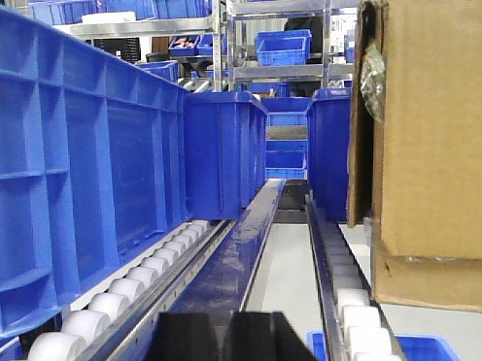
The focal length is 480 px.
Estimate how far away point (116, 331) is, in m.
0.339
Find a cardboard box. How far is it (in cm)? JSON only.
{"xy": [441, 170], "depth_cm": 28.4}
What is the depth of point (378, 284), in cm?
32.2
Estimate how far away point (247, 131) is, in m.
0.702
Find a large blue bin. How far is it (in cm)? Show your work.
Pixel: (52, 180)
Opposite edges: (48, 26), (48, 318)
Size in the image = 318 - 26 = 292 px
Physical size ~ 16.1 cm
Depth = focal length * physical size / size in the image = 480 * 16.1 / 292 = 26.5 cm
